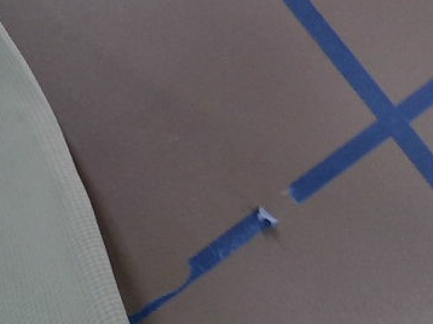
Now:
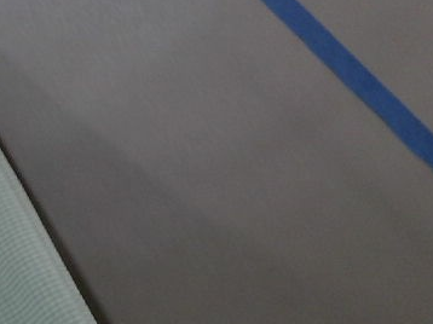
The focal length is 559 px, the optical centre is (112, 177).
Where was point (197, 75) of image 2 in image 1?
out of view
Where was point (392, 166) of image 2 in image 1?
out of view
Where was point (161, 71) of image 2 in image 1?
out of view
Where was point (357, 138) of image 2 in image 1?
out of view
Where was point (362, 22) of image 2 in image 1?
out of view
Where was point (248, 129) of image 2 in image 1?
out of view
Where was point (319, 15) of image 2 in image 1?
out of view
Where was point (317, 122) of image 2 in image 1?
out of view
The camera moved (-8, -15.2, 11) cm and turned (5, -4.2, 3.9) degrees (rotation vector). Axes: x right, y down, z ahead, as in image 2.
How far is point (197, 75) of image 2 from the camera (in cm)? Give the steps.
Same point in image 1: out of view, so can't triangulate
Depth by eye: about 22.4 cm
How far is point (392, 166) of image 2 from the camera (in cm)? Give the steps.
Same point in image 1: out of view, so can't triangulate
Depth by eye: about 20.5 cm
